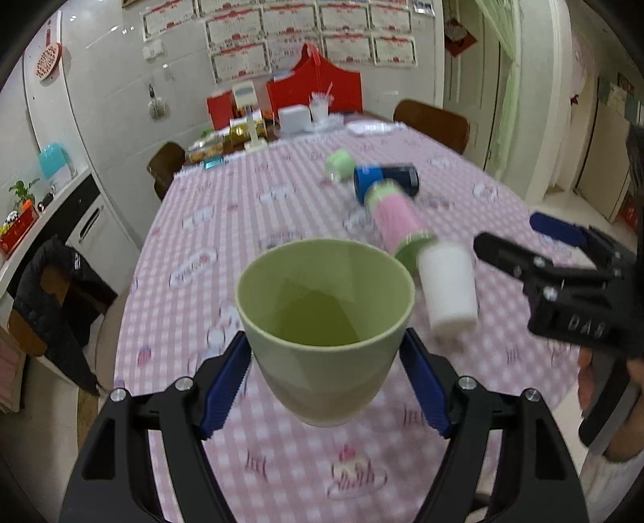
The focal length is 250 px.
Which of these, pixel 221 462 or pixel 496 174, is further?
pixel 496 174

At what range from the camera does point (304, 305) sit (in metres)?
0.140

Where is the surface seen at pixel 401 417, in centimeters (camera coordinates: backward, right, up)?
(-19.9, 7.4, -14.3)

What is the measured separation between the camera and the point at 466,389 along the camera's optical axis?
67 mm

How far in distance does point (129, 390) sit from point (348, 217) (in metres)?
0.433

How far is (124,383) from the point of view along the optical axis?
8.96 inches

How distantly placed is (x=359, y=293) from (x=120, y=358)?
14.02 inches

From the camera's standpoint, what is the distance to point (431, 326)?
0.239 m

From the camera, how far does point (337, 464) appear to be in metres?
0.175

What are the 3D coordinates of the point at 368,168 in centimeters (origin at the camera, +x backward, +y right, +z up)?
(-39.7, 7.5, 17.3)

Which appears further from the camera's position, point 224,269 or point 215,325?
point 224,269

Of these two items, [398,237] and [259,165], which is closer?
[398,237]

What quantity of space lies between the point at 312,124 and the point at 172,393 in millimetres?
912

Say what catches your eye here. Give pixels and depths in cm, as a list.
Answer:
- green cup (324, 338): 15.2 cm
- table (250, 225): 42.5 cm

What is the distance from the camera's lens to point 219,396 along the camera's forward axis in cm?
7.4

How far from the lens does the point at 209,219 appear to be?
0.454 metres

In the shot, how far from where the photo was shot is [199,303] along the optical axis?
0.314 m

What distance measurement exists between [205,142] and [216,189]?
1.194 ft
